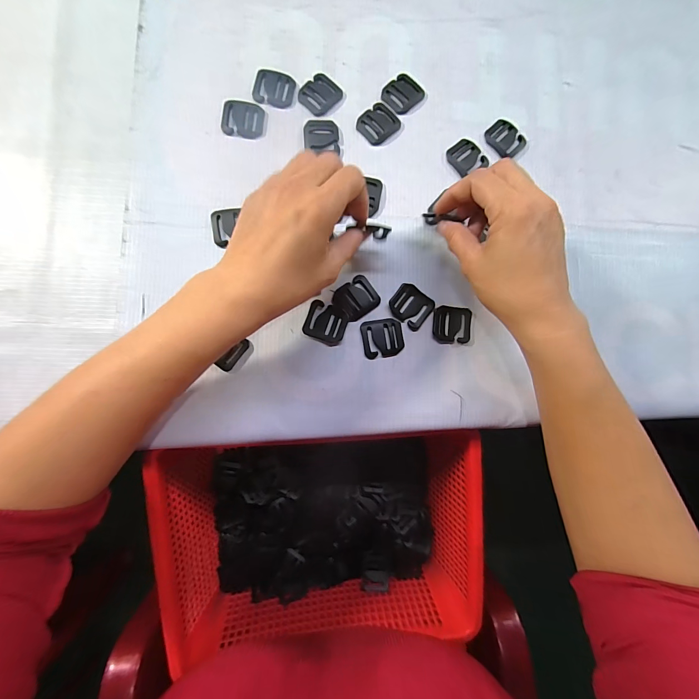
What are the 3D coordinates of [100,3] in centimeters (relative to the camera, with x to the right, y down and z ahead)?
(-22.0, -30.6, 29.5)

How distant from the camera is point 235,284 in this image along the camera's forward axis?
0.197m

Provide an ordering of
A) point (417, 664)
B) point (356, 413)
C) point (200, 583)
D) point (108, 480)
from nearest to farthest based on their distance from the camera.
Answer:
1. point (417, 664)
2. point (108, 480)
3. point (356, 413)
4. point (200, 583)

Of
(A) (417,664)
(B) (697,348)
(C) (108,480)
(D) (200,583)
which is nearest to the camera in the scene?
(A) (417,664)

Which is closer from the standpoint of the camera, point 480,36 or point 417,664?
point 417,664

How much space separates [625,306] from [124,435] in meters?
0.416

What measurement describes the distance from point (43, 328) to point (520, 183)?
1.226 ft

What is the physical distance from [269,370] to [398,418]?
0.115 meters

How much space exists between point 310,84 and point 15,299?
31.0cm

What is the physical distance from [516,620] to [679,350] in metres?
0.363

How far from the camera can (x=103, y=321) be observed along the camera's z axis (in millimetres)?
272

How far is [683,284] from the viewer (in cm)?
31.3

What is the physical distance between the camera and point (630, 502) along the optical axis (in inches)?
8.37

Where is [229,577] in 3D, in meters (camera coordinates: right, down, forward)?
(-0.139, 0.262, 0.383)

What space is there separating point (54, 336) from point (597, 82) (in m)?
0.546

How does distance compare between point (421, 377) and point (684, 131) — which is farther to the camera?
point (684, 131)

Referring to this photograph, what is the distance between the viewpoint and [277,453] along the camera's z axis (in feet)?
1.241

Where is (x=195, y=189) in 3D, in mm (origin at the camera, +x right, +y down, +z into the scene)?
(-133, -138, 287)

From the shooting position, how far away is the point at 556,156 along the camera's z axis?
319 millimetres

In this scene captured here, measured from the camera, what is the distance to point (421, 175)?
0.304 m

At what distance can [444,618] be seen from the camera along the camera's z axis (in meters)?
0.353

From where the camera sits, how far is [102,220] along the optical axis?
277 mm

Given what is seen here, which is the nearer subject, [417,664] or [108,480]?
[417,664]
